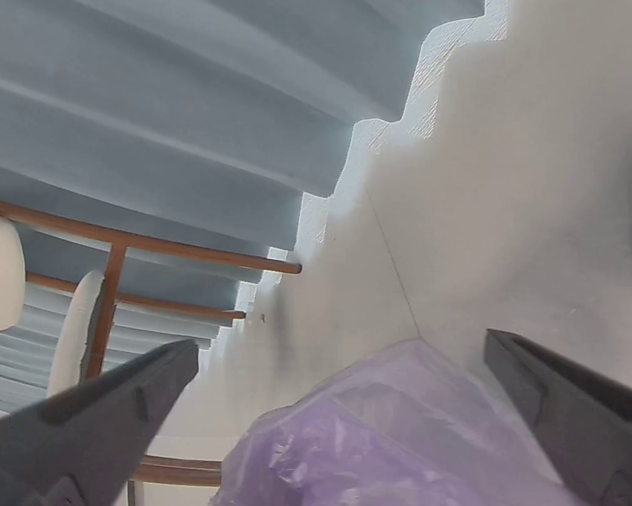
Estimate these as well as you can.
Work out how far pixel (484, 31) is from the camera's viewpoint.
Roughly 413 mm from the viewpoint.
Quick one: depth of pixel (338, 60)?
434 mm.
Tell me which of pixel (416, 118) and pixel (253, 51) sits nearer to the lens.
Pixel (253, 51), by the look of it.
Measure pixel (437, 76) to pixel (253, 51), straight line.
My estimate is 330 mm.
